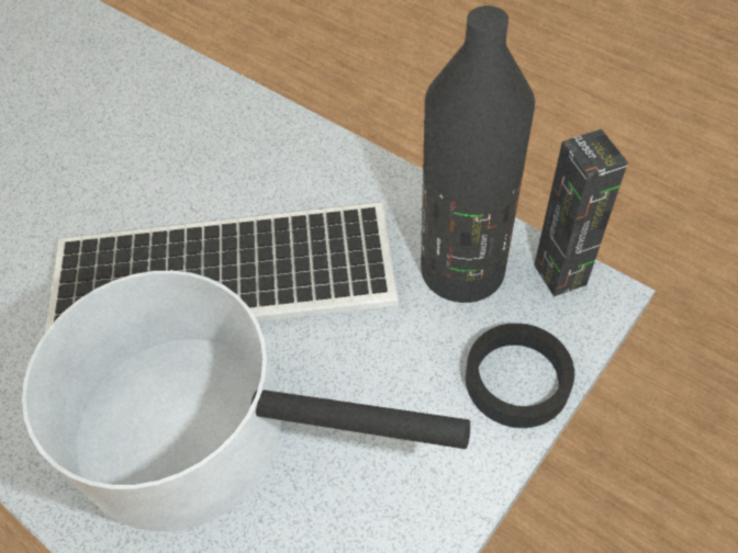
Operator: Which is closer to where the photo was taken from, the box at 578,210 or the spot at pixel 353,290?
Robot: box at 578,210
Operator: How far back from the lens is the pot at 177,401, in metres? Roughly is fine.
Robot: 0.75
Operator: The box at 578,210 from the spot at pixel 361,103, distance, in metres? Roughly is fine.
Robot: 1.53
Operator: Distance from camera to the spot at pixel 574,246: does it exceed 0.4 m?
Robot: yes
